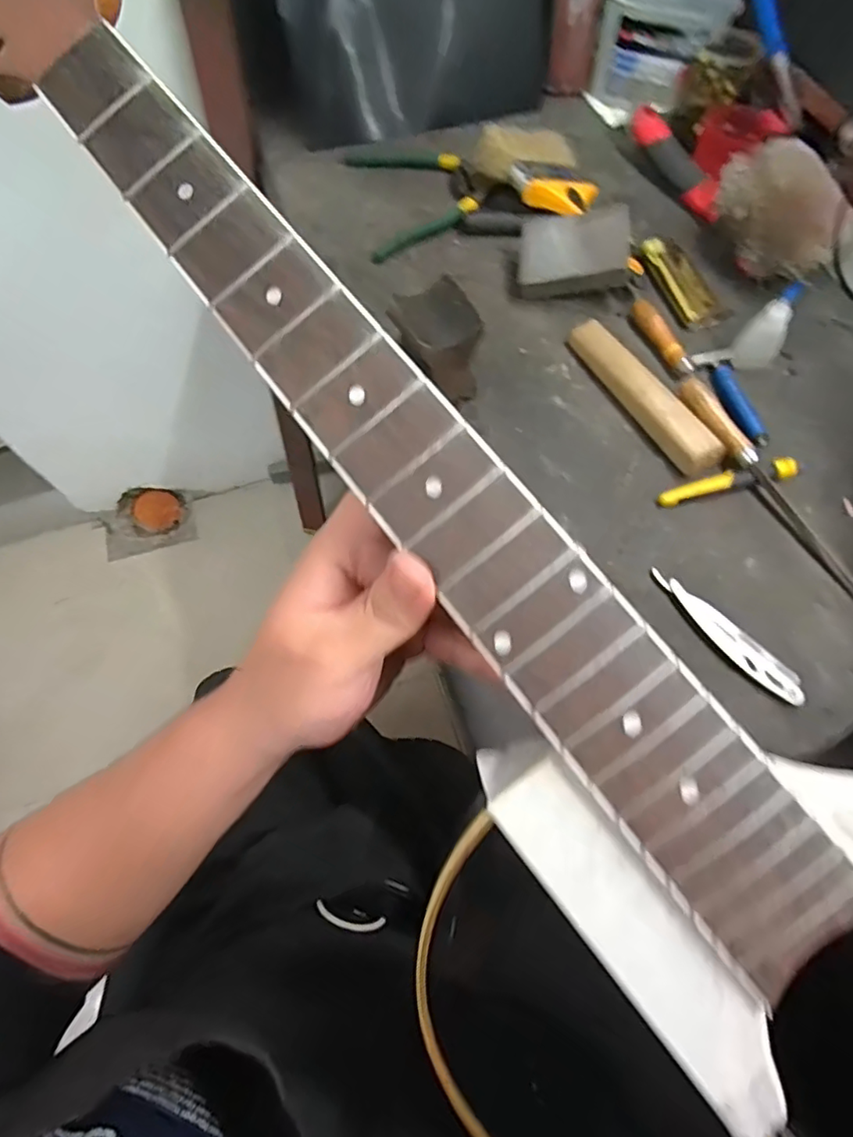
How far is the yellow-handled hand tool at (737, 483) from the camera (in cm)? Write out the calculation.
Edges: (656, 499), (799, 465)
Real span across the view: about 12.4 cm
Span in pixels = sqrt((799 - 656)^2 + (499 - 465)^2) = 147 px
Focal length: about 580 px
Depth = focal length * real span / span in pixels = 580 * 12.4 / 147 = 48.9 cm
